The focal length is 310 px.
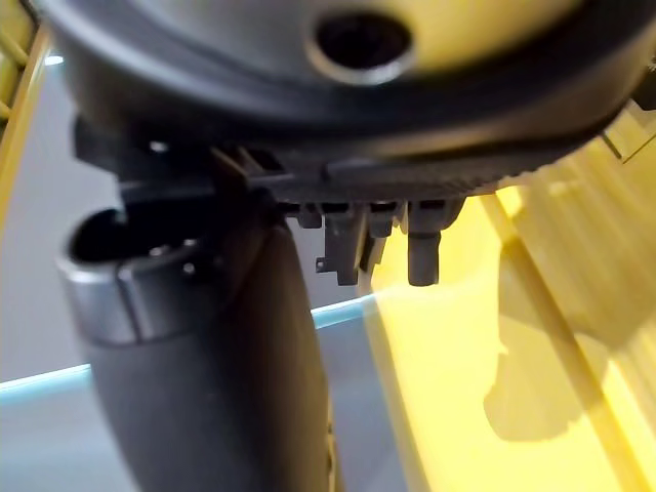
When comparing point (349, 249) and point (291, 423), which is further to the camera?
point (349, 249)

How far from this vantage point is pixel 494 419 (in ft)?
0.467

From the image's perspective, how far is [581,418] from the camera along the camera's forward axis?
9.3cm

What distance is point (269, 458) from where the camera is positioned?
61 millimetres

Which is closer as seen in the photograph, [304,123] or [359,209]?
[304,123]

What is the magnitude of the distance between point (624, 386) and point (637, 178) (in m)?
0.068

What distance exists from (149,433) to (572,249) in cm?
11.2

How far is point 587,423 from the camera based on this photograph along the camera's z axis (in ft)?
0.292

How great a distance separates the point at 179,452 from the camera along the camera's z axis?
55 mm

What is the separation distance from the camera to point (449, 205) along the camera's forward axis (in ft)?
0.319

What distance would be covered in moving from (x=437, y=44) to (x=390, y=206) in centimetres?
5.5

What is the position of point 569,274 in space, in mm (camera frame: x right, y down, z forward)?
(73, 7, 96)

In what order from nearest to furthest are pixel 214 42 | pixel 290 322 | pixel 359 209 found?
1. pixel 214 42
2. pixel 290 322
3. pixel 359 209

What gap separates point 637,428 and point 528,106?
80 millimetres

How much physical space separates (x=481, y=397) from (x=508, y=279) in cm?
6.9

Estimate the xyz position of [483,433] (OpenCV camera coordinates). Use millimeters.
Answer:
(73, 89, 152)

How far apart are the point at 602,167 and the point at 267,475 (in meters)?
0.137

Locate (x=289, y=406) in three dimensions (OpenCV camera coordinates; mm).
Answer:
(-9, 32, 64)

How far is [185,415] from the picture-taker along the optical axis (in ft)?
0.172

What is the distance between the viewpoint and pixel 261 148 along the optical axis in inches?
2.15

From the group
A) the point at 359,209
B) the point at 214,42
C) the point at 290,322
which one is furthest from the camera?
the point at 359,209

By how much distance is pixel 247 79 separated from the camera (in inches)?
1.94

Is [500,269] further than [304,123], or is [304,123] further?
[500,269]
